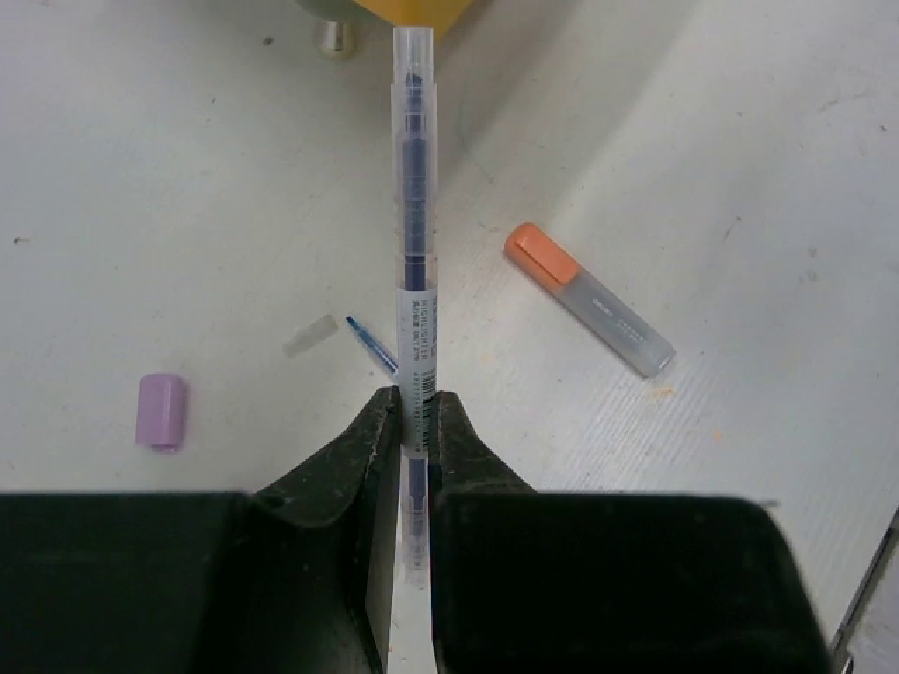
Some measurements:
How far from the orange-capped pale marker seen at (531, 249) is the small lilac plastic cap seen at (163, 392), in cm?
22.6 centimetres
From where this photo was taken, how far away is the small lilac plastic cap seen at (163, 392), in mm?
310 millimetres
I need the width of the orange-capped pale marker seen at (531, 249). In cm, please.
2.3 centimetres
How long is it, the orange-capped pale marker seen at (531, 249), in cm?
11.6 centimetres
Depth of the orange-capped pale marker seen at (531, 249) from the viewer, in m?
0.323 metres
